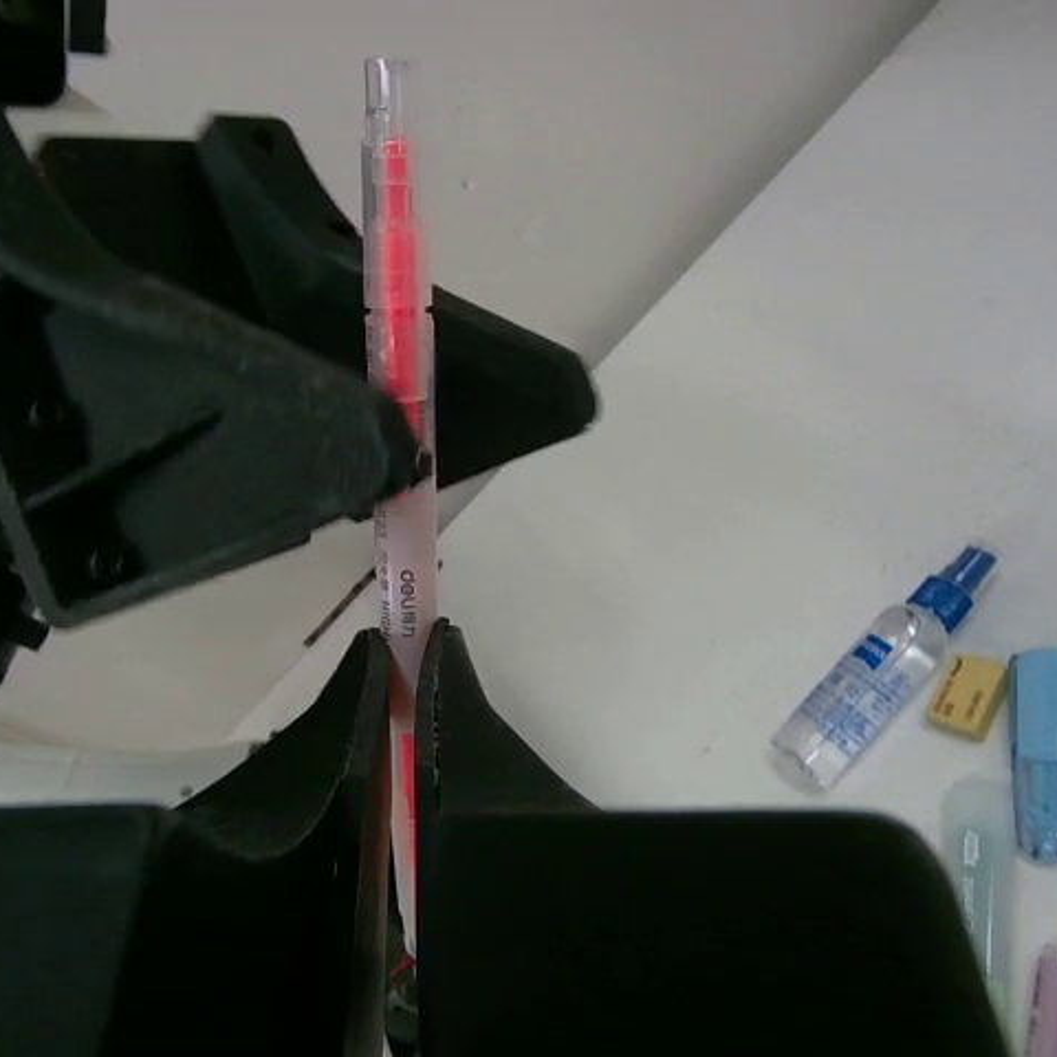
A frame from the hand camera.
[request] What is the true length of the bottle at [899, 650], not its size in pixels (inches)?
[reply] Approx. 5.3 inches.
